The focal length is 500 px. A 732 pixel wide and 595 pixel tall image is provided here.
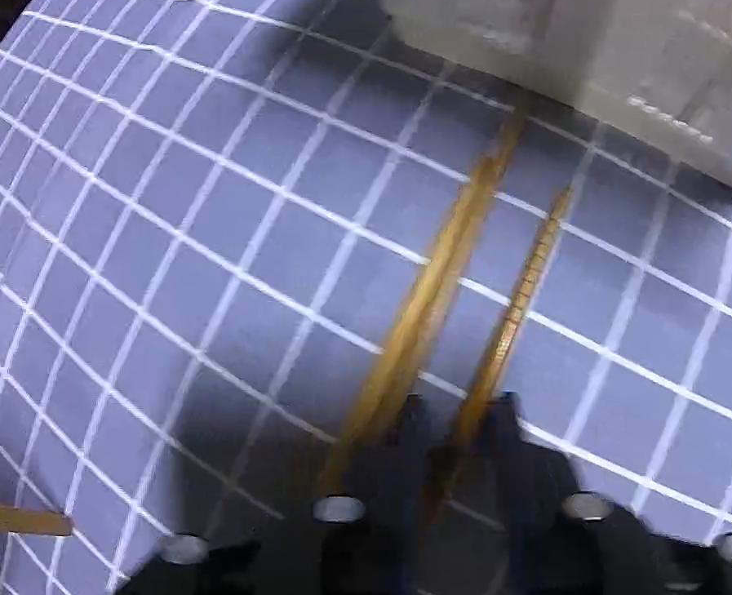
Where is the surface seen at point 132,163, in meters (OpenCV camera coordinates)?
(-0.083, -0.046, 0.159)

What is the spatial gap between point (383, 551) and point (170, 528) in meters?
0.090

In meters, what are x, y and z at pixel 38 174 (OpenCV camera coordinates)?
(-0.136, -0.048, 0.170)

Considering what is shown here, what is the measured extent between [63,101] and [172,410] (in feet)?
0.465

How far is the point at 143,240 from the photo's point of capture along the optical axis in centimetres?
15.1

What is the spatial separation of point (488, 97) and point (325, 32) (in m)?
0.062

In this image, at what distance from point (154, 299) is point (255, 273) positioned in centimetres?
3.5

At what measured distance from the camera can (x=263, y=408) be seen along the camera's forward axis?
133 mm

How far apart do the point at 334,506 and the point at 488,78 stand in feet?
0.410

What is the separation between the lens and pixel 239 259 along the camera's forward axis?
0.143 metres

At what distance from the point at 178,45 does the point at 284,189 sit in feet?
0.280

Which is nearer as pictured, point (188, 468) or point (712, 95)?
point (712, 95)

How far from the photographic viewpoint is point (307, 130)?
0.148 metres

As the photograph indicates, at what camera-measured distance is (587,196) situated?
128mm

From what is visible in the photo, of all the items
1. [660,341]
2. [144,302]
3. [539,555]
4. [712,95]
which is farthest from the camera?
[144,302]

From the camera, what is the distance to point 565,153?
0.429 feet

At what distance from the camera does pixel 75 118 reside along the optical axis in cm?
17.1

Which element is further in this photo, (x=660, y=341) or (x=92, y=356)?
(x=92, y=356)

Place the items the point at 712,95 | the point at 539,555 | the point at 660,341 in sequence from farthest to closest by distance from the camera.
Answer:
the point at 660,341 → the point at 712,95 → the point at 539,555

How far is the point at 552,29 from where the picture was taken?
0.103 meters

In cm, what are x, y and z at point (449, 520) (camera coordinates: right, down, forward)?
(2.0, 5.7, 11.9)

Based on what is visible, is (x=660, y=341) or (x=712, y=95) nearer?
(x=712, y=95)

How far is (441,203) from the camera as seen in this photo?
13.5 cm
